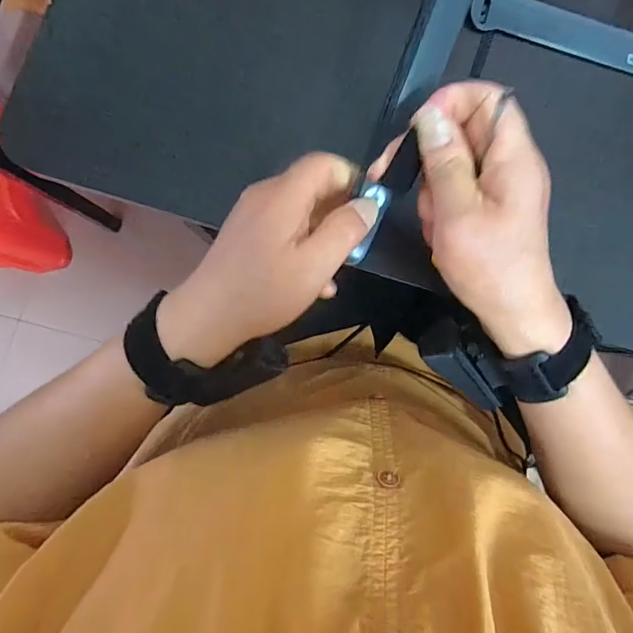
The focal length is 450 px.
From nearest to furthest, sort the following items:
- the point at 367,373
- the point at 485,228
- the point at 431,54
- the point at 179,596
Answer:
the point at 179,596, the point at 485,228, the point at 431,54, the point at 367,373

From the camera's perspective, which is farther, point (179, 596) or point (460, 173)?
point (460, 173)

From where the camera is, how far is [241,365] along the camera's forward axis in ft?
1.015

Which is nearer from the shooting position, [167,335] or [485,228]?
[485,228]

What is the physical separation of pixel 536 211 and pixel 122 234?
100.0cm

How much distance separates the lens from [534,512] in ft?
0.830

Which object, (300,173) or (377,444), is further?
(377,444)

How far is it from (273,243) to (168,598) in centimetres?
16.2

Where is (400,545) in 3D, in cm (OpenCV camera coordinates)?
(4.4, 11.4, 23.5)

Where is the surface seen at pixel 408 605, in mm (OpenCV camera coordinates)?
(44, 131, 214)

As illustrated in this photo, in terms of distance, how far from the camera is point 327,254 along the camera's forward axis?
9.82 inches

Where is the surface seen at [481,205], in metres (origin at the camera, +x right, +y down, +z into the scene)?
(0.082, -0.056, 0.213)

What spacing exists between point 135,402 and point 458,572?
0.697 ft

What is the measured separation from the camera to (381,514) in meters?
0.246

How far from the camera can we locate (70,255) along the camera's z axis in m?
1.019

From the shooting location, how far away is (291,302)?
0.255 m

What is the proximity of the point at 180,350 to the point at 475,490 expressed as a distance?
17.9cm

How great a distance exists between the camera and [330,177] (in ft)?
0.875

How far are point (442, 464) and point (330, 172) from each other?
18.3 centimetres

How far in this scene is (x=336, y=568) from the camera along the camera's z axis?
8.89 inches

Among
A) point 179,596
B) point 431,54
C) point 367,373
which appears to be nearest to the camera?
point 179,596

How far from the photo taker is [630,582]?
0.263 meters

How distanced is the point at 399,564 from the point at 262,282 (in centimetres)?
15.8
